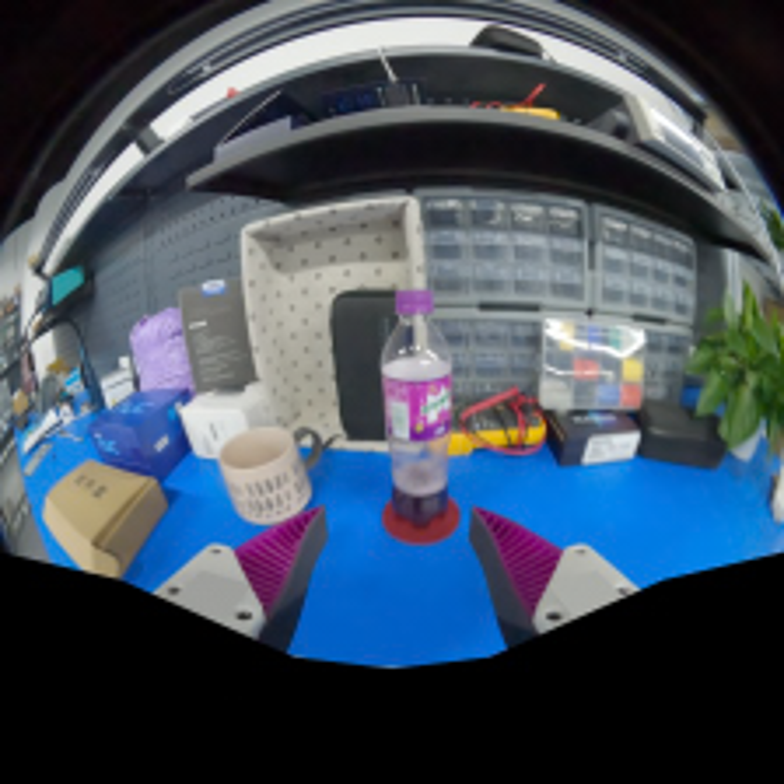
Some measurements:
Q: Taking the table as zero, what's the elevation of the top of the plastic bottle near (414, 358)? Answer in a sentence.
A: Its top is 9.2 inches up.
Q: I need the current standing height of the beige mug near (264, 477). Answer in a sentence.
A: It stands 3.5 inches high.
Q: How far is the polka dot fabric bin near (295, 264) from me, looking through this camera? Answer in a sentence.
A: It's about 17.1 inches away.
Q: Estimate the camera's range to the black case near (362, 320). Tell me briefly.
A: 14.7 inches.
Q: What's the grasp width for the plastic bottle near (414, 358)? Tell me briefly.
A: 2.0 inches wide.
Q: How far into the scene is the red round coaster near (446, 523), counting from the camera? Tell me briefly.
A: Roughly 12.2 inches from the viewpoint.
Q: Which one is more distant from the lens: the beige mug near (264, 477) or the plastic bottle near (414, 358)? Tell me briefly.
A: Looks like the beige mug.
